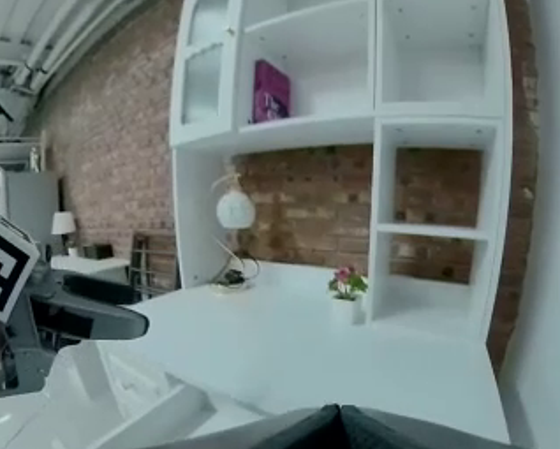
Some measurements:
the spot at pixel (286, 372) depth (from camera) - 436 millimeters.
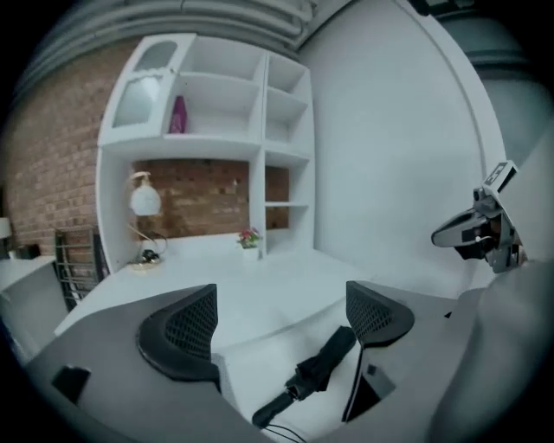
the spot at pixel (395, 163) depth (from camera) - 427 millimeters.
